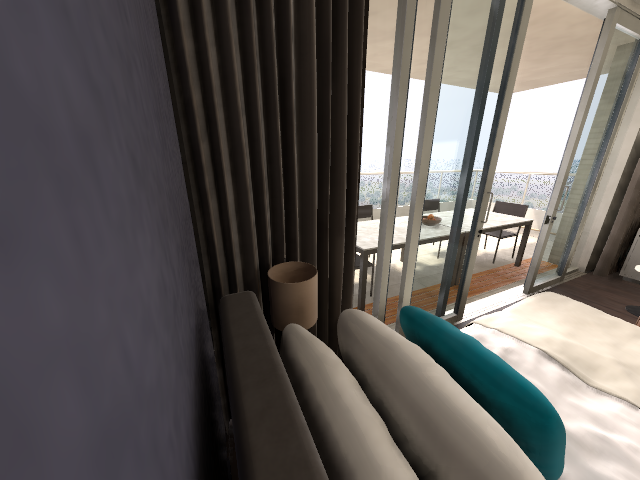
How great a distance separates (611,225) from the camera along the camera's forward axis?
330.9cm

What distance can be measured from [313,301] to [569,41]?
13.680 ft

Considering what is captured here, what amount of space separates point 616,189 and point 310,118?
13.812 feet

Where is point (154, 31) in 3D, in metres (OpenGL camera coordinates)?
(-0.525, 0.662, -0.776)

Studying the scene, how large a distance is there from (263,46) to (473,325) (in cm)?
172.4

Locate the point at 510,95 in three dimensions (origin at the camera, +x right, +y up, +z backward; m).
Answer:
(1.375, 1.043, -1.764)

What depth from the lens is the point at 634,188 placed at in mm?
2911

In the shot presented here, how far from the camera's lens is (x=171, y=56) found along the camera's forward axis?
866 mm

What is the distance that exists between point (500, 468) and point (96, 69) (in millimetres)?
761

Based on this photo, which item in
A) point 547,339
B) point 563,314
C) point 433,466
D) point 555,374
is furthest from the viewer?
point 563,314

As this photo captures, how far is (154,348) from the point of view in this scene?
11.80 inches

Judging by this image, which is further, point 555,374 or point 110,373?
point 555,374

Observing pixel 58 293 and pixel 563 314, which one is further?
pixel 563 314

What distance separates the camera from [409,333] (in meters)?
0.806

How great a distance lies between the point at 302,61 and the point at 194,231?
35.91 inches

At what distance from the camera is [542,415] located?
499 millimetres

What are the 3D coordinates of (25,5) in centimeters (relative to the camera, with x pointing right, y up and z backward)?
(-17.5, 13.9, -14.5)

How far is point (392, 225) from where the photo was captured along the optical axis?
173.3cm

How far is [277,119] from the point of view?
100.4 centimetres

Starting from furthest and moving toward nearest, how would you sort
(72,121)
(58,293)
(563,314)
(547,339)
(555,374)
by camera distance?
(563,314)
(547,339)
(555,374)
(72,121)
(58,293)

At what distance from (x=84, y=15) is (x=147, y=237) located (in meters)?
0.237

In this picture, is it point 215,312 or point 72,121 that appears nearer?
point 72,121

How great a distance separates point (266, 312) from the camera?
133.0 cm
